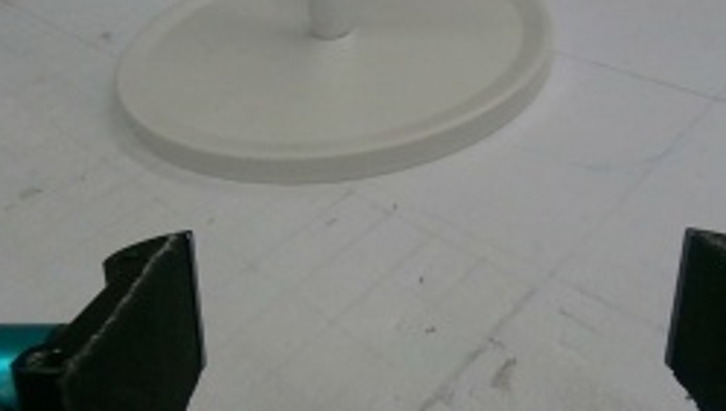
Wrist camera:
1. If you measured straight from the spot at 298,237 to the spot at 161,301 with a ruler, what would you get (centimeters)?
~12.9 centimeters
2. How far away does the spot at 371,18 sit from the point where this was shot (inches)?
Somewhere near 12.5 inches.
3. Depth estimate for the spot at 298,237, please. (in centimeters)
Its depth is about 21.7 centimeters.
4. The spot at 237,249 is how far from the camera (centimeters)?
About 21.6 centimeters.
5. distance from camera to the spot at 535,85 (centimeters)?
It's about 26.8 centimeters away.
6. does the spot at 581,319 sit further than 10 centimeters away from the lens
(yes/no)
yes
